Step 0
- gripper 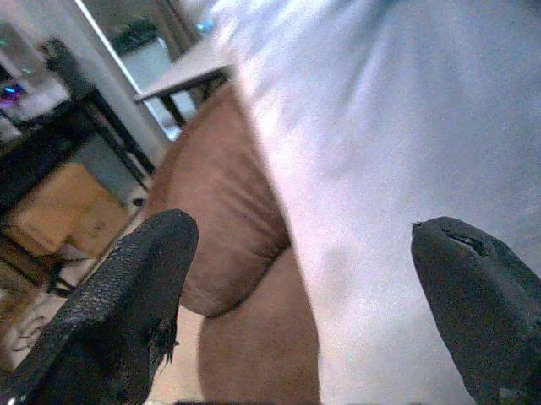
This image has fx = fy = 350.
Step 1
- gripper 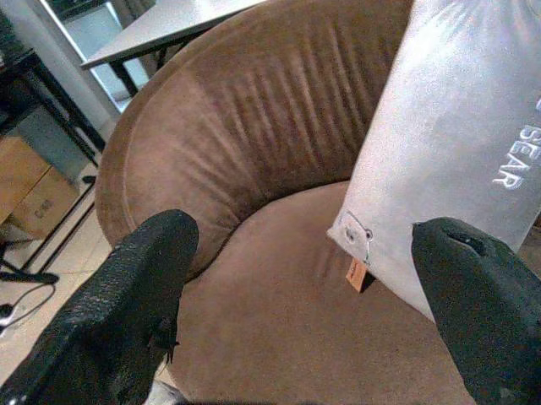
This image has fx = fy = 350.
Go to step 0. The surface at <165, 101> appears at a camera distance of 0.968 metres.
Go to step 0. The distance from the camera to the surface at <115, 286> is 0.064 metres.
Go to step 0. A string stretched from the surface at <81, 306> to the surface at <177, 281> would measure 0.027 metres.
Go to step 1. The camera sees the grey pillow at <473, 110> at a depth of 0.349 metres.
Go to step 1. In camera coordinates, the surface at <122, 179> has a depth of 0.610 metres.
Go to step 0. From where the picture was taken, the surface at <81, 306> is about 0.060 metres away.
